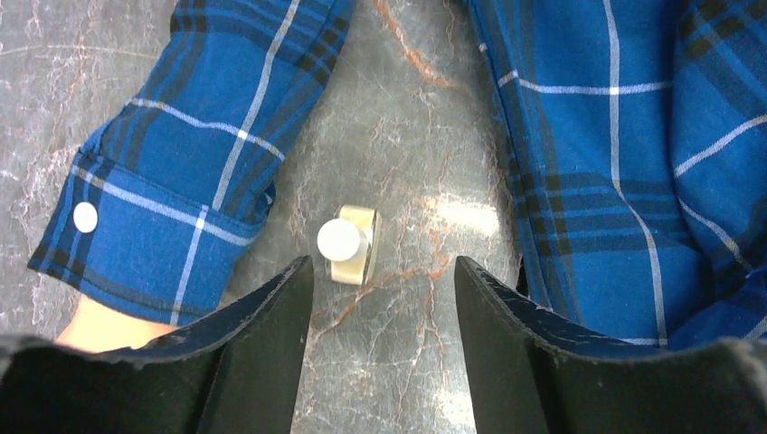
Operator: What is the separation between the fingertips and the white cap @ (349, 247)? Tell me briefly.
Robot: Measured at the fingertips, my distance to the white cap @ (349, 247) is 17 mm.
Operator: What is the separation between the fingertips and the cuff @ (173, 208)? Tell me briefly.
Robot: Measured at the fingertips, my distance to the cuff @ (173, 208) is 91 mm.
